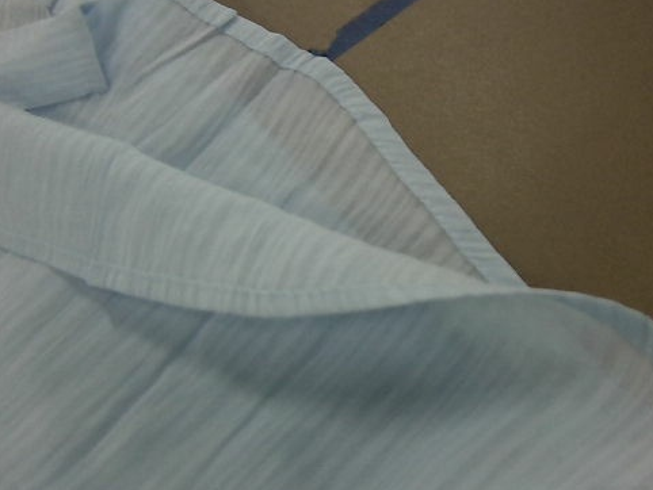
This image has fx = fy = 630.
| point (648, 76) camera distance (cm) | 18 |
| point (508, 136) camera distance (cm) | 19 |
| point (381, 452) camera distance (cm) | 16 |
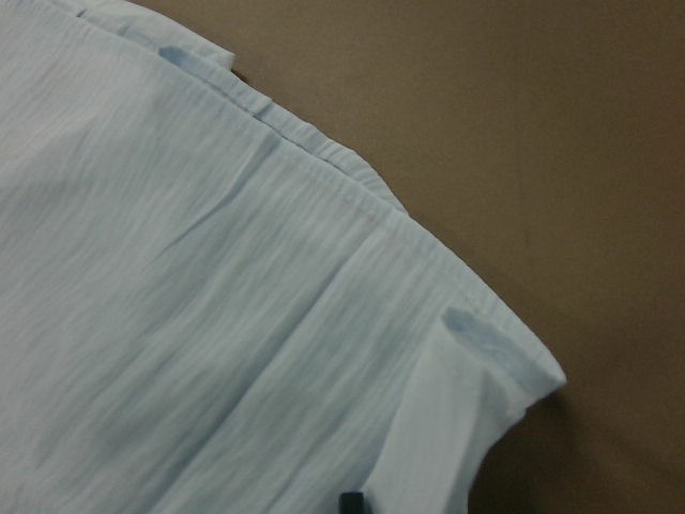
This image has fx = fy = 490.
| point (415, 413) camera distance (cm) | 16 |
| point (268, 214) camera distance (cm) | 19 |
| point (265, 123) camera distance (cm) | 21 |
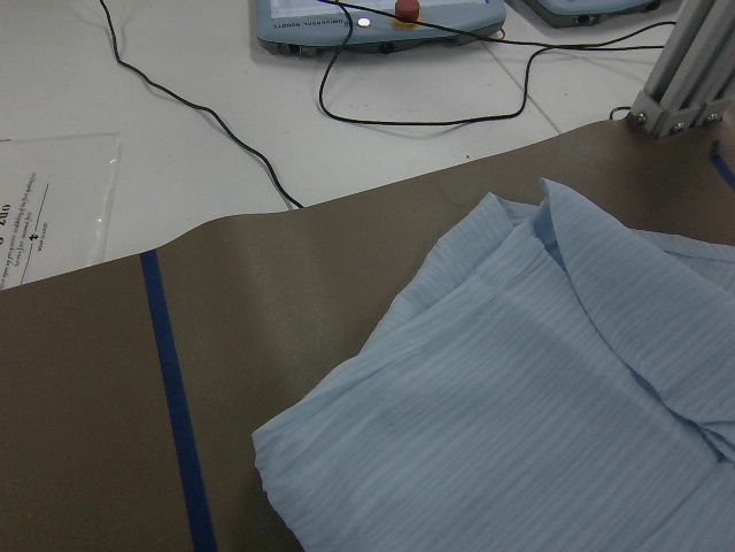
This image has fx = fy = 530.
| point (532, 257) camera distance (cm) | 33 |
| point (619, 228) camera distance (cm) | 33 |
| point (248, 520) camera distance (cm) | 25 |
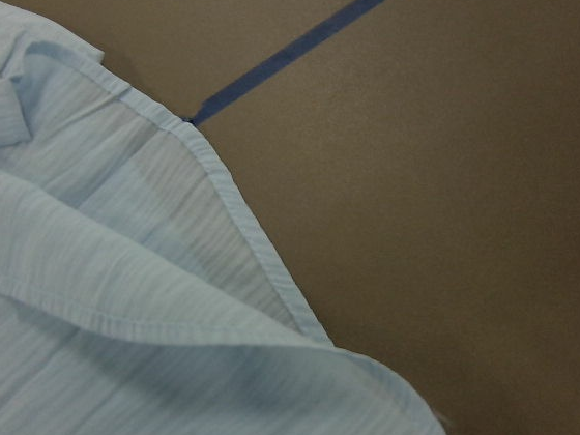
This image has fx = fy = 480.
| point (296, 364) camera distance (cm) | 17 |
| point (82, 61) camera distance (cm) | 25 |
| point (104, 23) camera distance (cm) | 27 |
